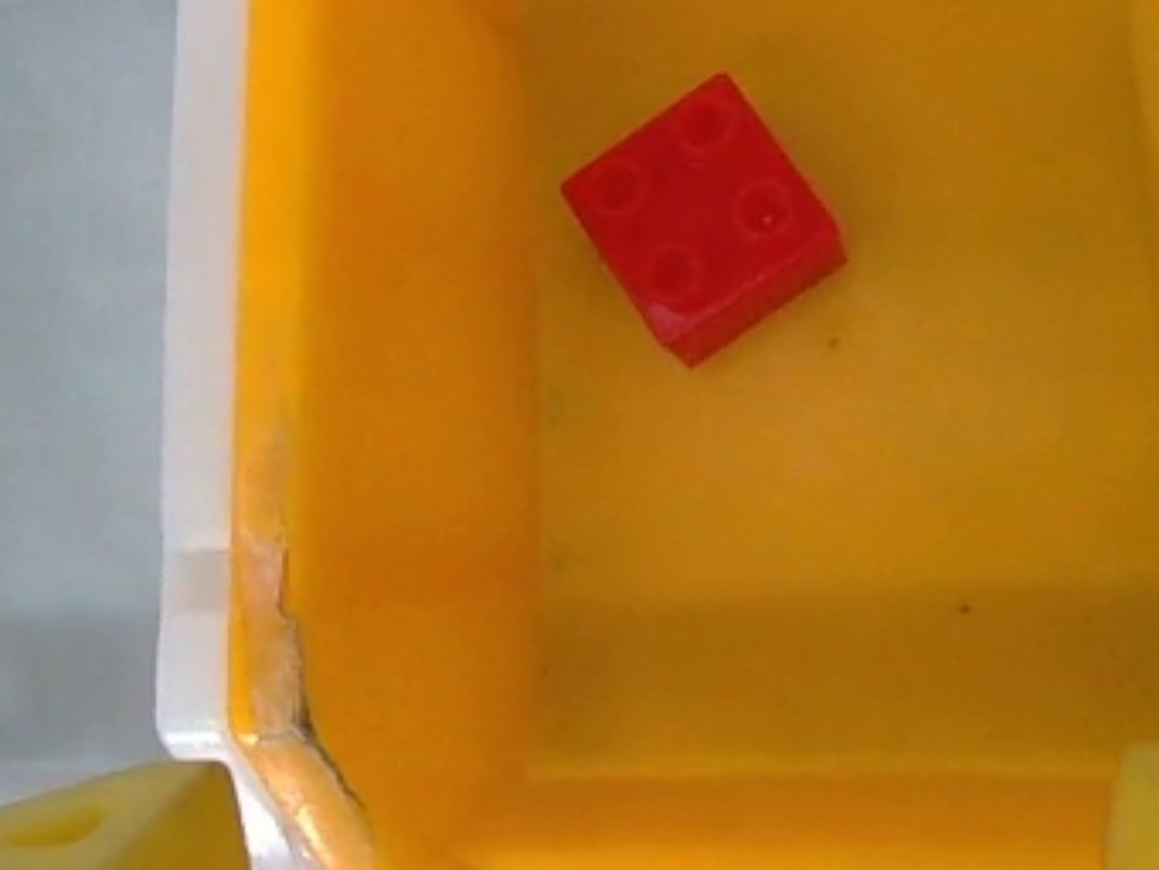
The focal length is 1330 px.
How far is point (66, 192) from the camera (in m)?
0.253
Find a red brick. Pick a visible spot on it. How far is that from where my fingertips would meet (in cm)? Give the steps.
Where the fingertips would meet: pixel (675, 816), depth ≈ 9.3 cm
Red brick: pixel (705, 219), depth ≈ 20.0 cm
Forward = object depth - fingertip depth = 20.0 - 9.3 = 10.7 cm
Right of the fingertips ≈ 0.6 cm
Down from the fingertips ≈ -5.0 cm
Straight-line distance = √(forward² + right² + down²) = √(10.7² + 0.6² + (-5.0)²) = 11.8 cm
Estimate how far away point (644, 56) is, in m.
0.227
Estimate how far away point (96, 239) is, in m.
0.250
